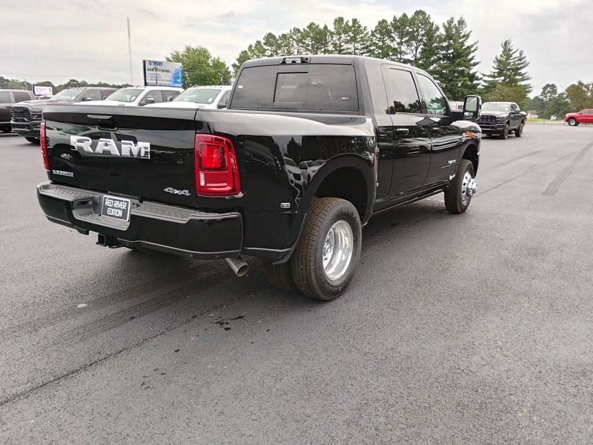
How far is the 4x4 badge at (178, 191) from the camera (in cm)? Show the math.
Edges: (164, 189), (190, 193)
Physical size ≈ 17.0 cm
Size in the image = sqrt((190 - 164)^2 + (193 - 189)^2) = 26 px
Focal length ≈ 480 px
Distance from the camera = focal length * physical size / size in the image = 480 * 17.0 / 26 = 313.8 cm
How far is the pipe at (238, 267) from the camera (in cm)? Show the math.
Edges: (228, 257), (242, 276)
Physical size ≈ 16.0 cm
Size in the image = sqrt((242 - 228)^2 + (276 - 257)^2) = 24 px
Distance from the camera = focal length * physical size / size in the image = 480 * 16.0 / 24 = 320.0 cm
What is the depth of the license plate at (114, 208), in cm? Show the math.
Edges: (102, 205), (130, 211)
Physical size ≈ 20.7 cm
Size in the image = sqrt((130 - 102)^2 + (211 - 205)^2) = 29 px
Distance from the camera = focal length * physical size / size in the image = 480 * 20.7 / 29 = 342.6 cm
